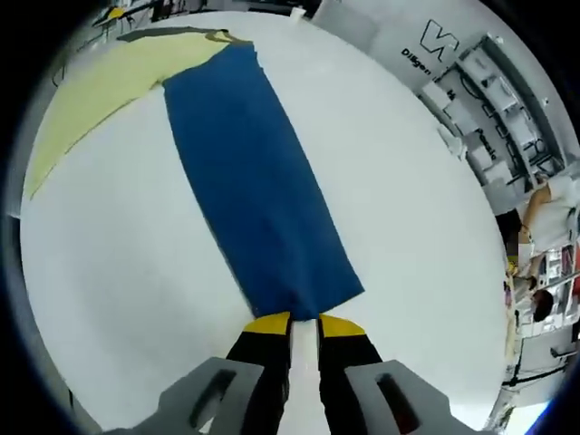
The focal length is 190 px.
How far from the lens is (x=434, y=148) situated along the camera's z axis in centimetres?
37.4

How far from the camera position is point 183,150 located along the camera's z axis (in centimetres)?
12.9

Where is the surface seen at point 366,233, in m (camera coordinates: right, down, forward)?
(0.061, 0.006, 0.172)

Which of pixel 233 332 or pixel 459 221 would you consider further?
pixel 459 221

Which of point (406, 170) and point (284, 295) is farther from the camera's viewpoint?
point (406, 170)

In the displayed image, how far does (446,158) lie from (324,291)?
0.529 meters

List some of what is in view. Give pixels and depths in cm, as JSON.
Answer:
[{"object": "blue sleeve", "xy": [254, 190], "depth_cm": 13.8}]

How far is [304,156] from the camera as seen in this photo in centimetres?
17.0

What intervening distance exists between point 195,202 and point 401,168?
262 mm

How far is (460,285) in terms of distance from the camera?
8.84 inches

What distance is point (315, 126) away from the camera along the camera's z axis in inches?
7.84

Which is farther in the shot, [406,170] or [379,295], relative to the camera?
[406,170]

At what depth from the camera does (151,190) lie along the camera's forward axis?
0.360ft

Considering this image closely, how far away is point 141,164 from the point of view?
0.363 ft

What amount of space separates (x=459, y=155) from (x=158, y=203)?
838 mm

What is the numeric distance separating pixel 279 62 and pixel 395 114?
0.265 meters

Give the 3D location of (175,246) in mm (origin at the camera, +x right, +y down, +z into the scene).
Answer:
(-83, 13, 107)

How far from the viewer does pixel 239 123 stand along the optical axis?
154mm
